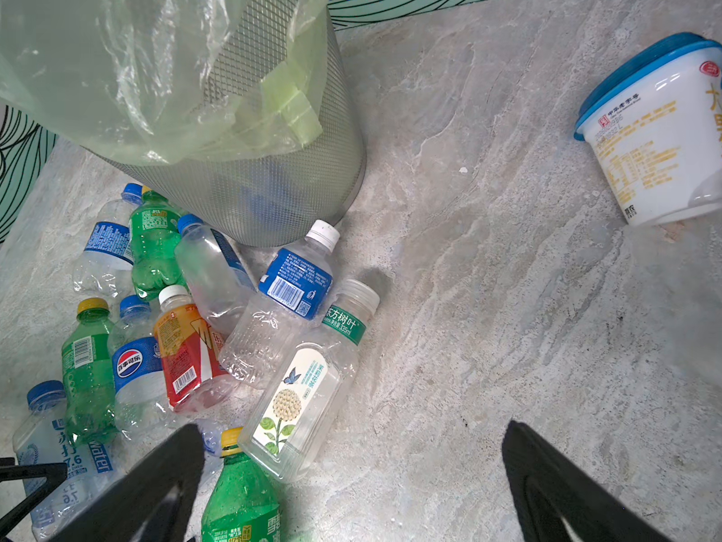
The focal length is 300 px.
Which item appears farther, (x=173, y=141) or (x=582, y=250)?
(x=582, y=250)

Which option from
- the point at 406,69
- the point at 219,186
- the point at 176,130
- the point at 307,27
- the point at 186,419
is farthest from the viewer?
the point at 406,69

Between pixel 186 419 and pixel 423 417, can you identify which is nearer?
pixel 423 417

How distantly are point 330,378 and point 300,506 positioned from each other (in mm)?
120

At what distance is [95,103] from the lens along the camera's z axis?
0.14 metres

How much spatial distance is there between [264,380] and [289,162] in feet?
0.61

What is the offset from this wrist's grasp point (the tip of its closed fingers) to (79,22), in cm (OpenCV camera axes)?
(-10.8, -14.2, 2.1)

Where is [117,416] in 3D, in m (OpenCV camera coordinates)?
(-0.238, 0.132, 0.291)

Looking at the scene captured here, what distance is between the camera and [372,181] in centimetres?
36.6

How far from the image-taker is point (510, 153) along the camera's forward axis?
1.081 feet

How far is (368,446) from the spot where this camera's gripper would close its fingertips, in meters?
0.21

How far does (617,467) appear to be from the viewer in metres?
0.23

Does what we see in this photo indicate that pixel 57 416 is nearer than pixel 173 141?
No

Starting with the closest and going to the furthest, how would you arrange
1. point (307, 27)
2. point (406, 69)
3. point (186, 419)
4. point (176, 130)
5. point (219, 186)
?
point (176, 130) → point (307, 27) → point (219, 186) → point (186, 419) → point (406, 69)

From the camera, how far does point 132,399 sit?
0.954ft

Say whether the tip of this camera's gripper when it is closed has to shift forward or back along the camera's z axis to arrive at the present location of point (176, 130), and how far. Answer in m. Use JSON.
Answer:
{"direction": "forward", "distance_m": 0.057}

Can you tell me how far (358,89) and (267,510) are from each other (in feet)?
1.50

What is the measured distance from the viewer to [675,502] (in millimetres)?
215

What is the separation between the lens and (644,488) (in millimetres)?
222

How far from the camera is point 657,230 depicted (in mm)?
270

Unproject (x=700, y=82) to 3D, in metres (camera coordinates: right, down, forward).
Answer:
(0.235, -0.123, 0.217)

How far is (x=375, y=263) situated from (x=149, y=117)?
9.08 inches

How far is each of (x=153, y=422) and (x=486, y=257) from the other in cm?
35.4

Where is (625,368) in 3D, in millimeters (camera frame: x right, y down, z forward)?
(206, 71, 246)

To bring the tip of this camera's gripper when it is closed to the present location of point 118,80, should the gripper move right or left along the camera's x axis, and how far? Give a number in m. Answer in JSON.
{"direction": "left", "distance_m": 0.105}

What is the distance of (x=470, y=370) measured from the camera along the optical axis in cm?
27.4

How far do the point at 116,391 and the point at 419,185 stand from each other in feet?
1.24
